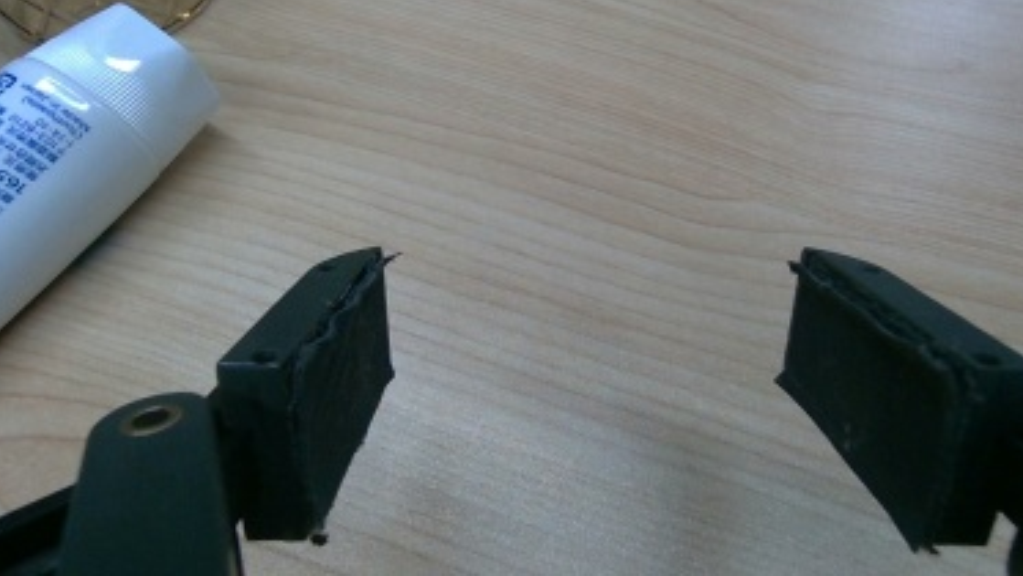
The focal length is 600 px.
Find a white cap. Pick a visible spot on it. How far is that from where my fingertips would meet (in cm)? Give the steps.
Where the fingertips would meet: at (583, 281), depth ≈ 11.2 cm
White cap: at (111, 53), depth ≈ 14.4 cm
Ahead = object depth - fingertip depth = 14.4 - 11.2 = 3.2 cm
Right of the fingertips ≈ -11.3 cm
Down from the fingertips ≈ -5.4 cm
Distance = √(ahead² + right² + down²) = √(3.2² + (-11.3)² + (-5.4)²) = 12.9 cm
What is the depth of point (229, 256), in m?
0.155
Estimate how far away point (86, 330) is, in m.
0.141
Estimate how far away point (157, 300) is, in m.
0.146
